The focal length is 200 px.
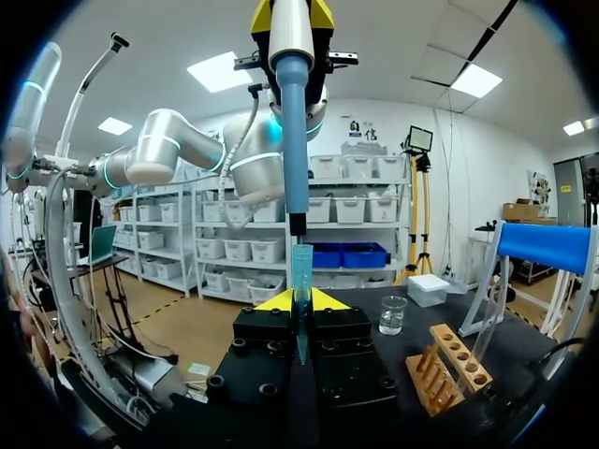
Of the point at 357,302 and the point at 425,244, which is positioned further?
the point at 425,244

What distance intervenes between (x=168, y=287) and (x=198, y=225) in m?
1.219

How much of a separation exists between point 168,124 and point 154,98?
2.685m

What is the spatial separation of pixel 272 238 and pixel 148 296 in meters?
1.897

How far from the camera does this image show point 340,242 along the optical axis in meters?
2.348

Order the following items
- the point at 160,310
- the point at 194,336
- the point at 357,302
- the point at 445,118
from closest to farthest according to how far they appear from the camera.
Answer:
1. the point at 357,302
2. the point at 194,336
3. the point at 160,310
4. the point at 445,118

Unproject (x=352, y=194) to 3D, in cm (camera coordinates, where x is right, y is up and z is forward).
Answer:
(56.9, 28.7, 225.1)

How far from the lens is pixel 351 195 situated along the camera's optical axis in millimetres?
2253

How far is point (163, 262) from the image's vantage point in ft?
7.747

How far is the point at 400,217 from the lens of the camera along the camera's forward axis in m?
2.104

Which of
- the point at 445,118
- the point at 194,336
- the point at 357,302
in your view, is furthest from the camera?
the point at 445,118

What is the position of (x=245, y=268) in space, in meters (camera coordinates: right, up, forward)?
(-0.692, -0.601, 2.239)

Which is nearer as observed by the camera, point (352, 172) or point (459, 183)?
point (352, 172)

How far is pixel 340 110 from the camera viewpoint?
7.646 feet

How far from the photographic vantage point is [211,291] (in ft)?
6.906

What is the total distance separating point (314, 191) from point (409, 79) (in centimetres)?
187.3

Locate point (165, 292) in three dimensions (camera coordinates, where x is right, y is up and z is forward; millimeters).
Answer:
(-1898, -1011, 2083)

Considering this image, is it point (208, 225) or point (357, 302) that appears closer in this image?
point (357, 302)

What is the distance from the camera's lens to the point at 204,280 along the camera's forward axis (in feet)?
7.562

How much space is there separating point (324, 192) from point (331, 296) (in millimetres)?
1748

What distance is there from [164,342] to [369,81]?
342.6cm

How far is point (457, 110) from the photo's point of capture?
6.622 feet

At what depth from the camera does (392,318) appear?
14.76 inches
